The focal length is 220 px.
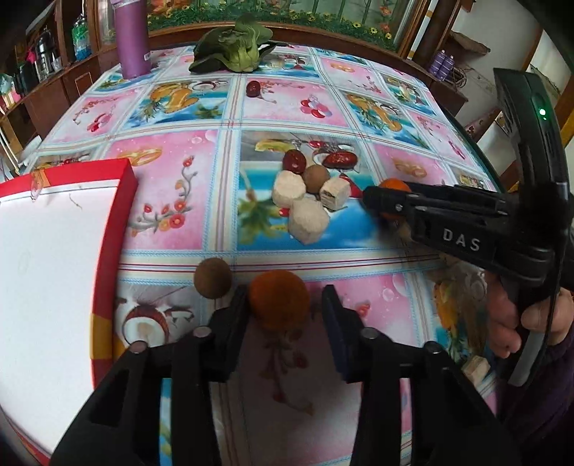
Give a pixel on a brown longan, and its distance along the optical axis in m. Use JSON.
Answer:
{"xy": [212, 277], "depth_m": 0.111}

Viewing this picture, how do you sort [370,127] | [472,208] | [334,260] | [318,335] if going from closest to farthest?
[472,208]
[318,335]
[334,260]
[370,127]

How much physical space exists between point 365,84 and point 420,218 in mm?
386

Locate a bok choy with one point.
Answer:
(236,47)

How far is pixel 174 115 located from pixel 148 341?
0.22m

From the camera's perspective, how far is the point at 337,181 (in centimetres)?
15.6

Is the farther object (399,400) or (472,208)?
(472,208)

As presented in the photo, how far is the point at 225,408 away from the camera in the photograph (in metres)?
0.09

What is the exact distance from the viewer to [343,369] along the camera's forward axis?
0.225 ft

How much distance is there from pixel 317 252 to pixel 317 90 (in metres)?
0.26

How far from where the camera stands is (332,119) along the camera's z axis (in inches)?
9.17

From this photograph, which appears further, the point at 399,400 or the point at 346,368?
the point at 346,368

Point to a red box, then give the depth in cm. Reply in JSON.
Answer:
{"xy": [118, 200], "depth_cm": 11.5}

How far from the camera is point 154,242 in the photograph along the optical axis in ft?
0.43

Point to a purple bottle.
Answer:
[132,39]

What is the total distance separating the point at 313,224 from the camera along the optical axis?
0.14 m

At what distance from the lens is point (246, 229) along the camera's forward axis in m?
0.15

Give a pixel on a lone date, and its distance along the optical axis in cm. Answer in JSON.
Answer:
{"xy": [253, 88], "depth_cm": 22.4}

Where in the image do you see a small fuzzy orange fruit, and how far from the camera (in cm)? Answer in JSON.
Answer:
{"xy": [280, 299], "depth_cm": 10.5}

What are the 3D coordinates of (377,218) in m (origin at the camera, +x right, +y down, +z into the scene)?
(0.077, -0.015, 0.172)

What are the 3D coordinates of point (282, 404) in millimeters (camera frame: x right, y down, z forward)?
(-1, 95, 98)

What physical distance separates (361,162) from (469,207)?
12.9 centimetres

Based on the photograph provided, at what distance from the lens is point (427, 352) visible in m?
0.06
